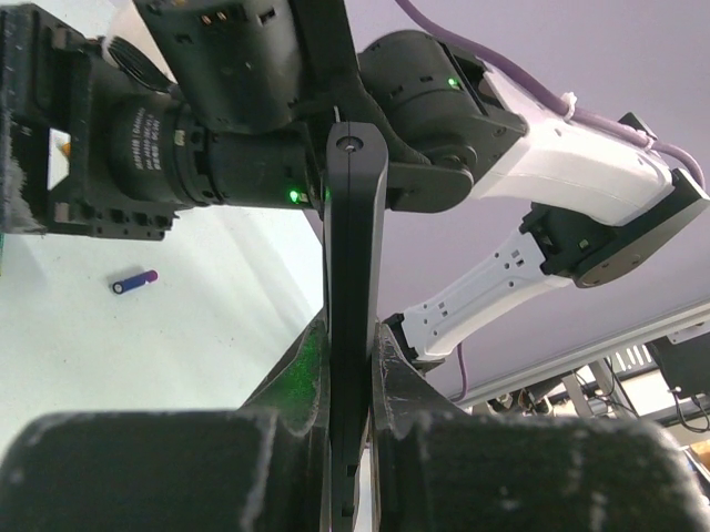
How far is pixel (558, 355) from me, looking through this camera?
~830 mm
If I drew a straight line from pixel (591, 334) to pixel (246, 346), how long would it be?
~660 mm
Give the range difference of pixel (591, 334) relative to pixel (247, 286).
~294 mm
Give me the range from the camera to pixel (246, 346).
~464 mm
what's the real distance pixel (21, 32) to pixel (558, 355)
~876 mm
